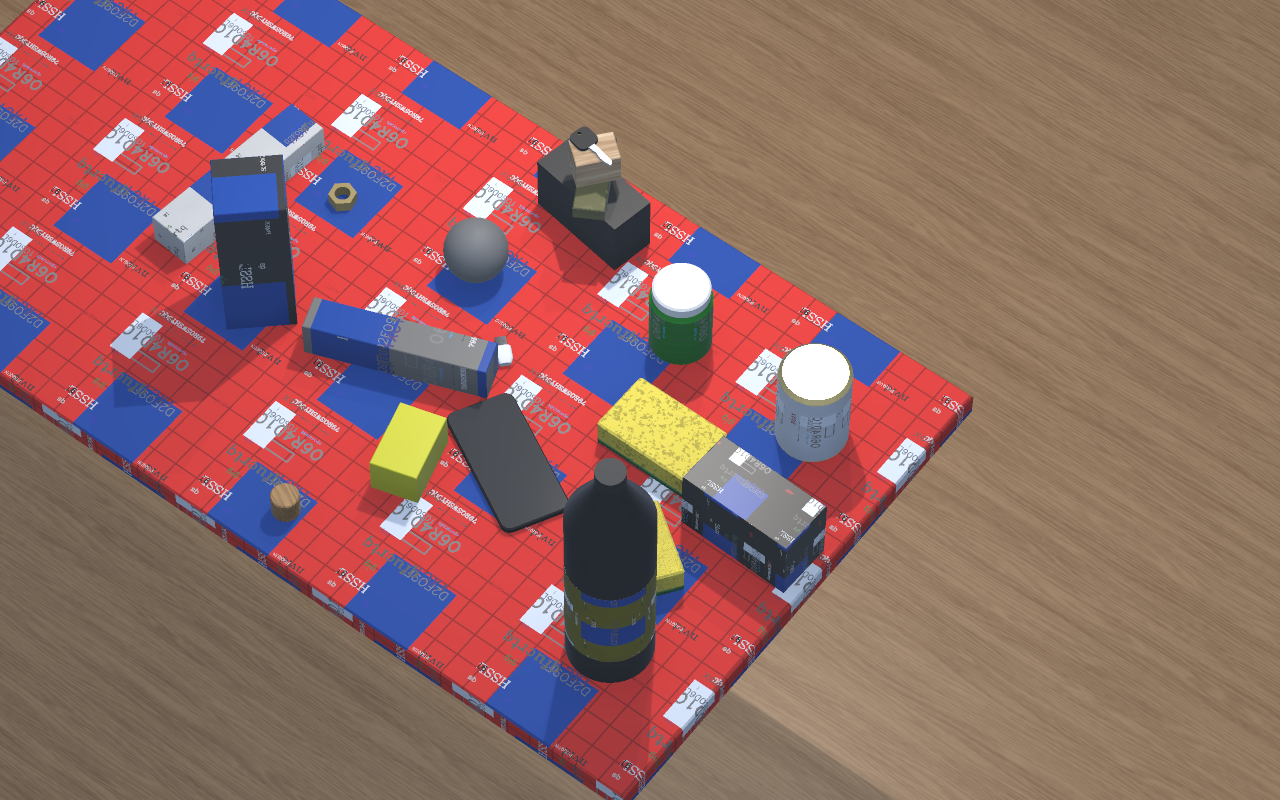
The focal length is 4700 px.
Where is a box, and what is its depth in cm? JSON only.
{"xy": [753, 514], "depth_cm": 455.1}
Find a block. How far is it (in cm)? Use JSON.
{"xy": [596, 235], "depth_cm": 479.0}
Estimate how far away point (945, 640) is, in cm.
530.1
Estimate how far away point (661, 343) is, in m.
4.717
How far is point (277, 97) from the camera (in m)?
4.927
